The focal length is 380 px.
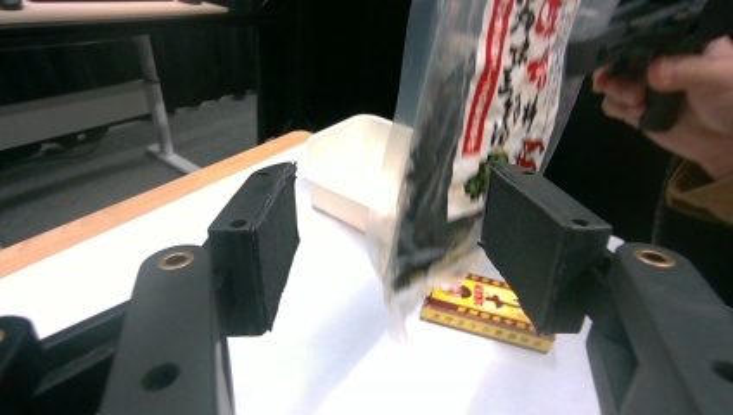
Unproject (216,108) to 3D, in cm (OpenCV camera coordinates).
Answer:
(-98.2, -65.5, 245.3)

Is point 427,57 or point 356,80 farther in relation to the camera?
point 356,80

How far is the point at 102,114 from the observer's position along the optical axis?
1572 mm

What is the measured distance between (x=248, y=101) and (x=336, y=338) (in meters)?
2.562

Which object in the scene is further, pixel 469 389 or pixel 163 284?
pixel 469 389

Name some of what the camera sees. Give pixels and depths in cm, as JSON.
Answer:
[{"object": "bag", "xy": [471, 130], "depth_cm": 18.5}, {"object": "small red-and-yellow box", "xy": [483, 312], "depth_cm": 35.1}]

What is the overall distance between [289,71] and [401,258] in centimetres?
143.4

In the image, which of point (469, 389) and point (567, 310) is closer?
point (567, 310)

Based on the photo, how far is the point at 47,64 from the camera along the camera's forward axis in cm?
145.1

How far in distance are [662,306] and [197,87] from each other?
2629mm

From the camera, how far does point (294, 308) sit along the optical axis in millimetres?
362

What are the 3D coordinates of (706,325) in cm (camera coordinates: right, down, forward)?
(5.0, 1.7, 5.5)

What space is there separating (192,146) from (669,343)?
2.182 meters

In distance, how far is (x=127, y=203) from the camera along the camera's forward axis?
0.489m

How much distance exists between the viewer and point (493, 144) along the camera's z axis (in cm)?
20.0

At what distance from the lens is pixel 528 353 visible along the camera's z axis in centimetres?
34.6

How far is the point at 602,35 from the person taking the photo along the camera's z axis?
0.766ft

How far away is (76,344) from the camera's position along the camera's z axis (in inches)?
2.50
